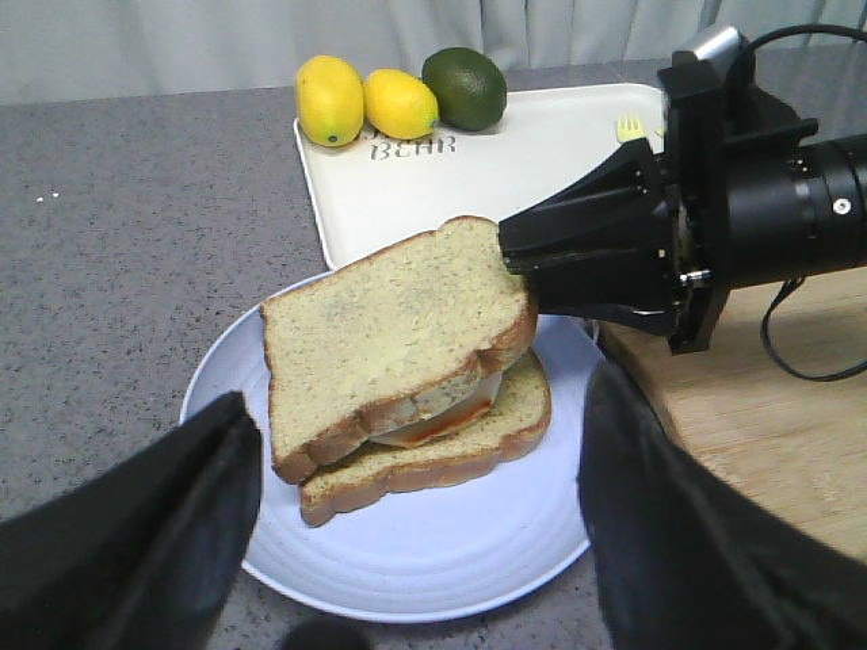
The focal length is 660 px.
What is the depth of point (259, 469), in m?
0.111
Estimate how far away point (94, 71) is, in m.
0.637
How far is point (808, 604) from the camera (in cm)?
6.3
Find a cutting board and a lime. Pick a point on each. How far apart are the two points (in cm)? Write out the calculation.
Cutting board: pixel (780, 436), depth ≈ 34.5 cm
Lime: pixel (468, 84), depth ≈ 58.6 cm
Offset in the image plane ≈ 29.8 cm
Depth offset = 58.6 − 34.5 = 24.1 cm
Distance = √(offset in the image plane² + depth offset²) = √(29.8² + 24.1²) = 38.3 cm
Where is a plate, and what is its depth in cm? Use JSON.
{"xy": [440, 554], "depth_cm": 30.5}
